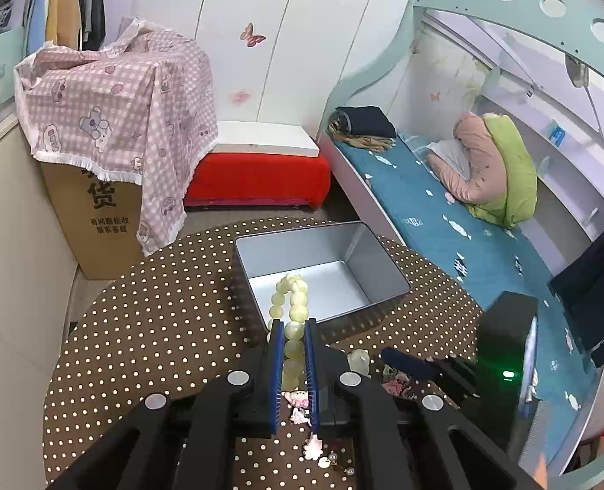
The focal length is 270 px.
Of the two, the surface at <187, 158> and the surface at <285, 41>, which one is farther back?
the surface at <285, 41>
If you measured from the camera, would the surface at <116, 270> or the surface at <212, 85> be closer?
the surface at <116, 270>
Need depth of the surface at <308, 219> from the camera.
approx. 14.8 inches
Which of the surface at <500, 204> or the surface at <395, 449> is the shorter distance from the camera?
the surface at <395, 449>
